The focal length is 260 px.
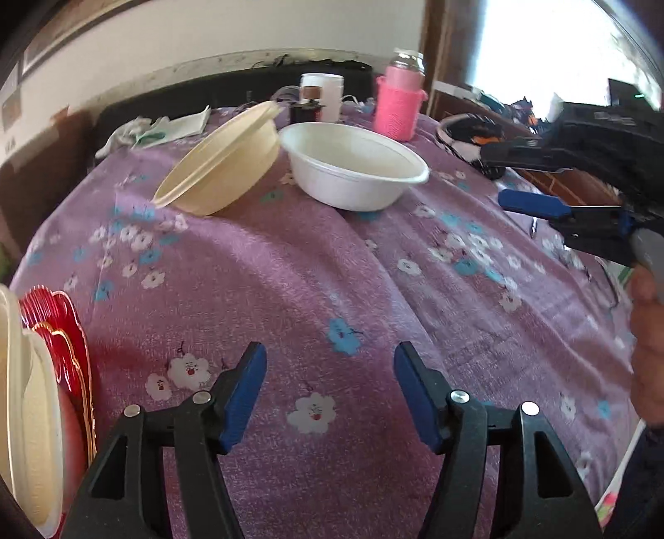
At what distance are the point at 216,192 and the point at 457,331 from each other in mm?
208

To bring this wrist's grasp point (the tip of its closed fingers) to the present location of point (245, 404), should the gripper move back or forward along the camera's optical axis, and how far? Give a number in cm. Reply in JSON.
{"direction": "back", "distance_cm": 4.8}

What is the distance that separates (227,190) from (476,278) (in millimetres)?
221

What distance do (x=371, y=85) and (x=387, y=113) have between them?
4.208 ft

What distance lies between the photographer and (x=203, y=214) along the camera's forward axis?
201mm

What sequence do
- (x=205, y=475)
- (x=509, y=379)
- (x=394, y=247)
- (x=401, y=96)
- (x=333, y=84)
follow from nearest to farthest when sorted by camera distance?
(x=205, y=475) < (x=509, y=379) < (x=394, y=247) < (x=401, y=96) < (x=333, y=84)

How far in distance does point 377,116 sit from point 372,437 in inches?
19.41

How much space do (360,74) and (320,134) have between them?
1.475m

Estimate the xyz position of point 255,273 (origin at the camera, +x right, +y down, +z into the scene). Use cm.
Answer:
(-5.4, -0.4, 17.8)

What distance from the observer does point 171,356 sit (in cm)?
12.9

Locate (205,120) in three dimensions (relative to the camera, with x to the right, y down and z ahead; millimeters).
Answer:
(-286, -364, 449)

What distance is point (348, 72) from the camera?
1185 millimetres

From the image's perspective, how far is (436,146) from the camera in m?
0.416

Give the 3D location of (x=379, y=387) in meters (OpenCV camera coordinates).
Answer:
(0.027, 0.061, 0.131)

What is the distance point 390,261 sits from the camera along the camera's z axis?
20.1cm

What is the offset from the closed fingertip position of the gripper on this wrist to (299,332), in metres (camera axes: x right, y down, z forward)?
(-0.019, -0.003, 0.020)

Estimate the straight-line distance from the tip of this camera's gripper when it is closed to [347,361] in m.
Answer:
0.019

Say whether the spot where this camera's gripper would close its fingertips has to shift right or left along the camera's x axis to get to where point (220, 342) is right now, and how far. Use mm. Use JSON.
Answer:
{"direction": "left", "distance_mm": 67}

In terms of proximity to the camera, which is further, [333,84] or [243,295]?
[333,84]

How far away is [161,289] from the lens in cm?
16.2

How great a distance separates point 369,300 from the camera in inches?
6.47

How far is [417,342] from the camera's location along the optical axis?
0.478ft

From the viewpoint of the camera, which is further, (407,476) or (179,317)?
(179,317)

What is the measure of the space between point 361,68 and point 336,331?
1.773m

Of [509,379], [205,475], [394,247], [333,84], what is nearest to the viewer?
[205,475]

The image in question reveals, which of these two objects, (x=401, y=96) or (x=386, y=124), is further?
(x=386, y=124)

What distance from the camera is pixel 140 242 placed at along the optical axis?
0.192 meters
